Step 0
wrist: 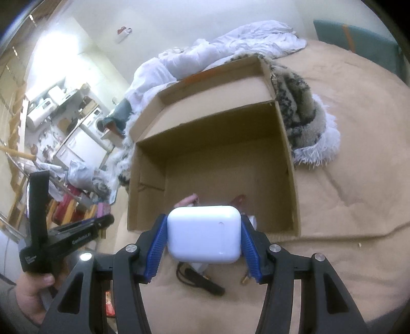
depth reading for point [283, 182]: 9.9 in
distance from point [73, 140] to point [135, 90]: 90.9 in
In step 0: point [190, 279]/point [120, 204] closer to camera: Point [190, 279]
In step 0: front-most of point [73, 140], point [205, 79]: Point [205, 79]
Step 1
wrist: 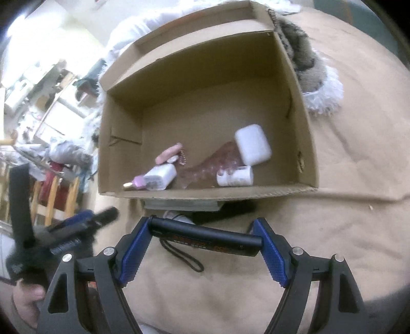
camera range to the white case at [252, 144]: 8.0 in
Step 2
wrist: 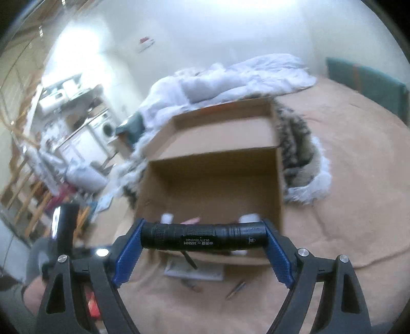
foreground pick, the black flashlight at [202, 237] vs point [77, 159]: The black flashlight at [202, 237]
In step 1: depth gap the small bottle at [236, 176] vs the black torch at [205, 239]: 4.1 in
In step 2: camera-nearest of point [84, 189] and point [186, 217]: Point [186, 217]
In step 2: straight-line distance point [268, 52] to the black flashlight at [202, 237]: 72.0 in
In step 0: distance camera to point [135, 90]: 22.3 in
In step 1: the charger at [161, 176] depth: 9.0 in
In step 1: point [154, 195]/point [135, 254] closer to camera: Point [135, 254]
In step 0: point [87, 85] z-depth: 80.4 in
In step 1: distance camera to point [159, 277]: 8.3 in
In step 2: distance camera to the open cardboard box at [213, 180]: 15.1 in
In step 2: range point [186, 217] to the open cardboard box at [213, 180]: 4.4 in
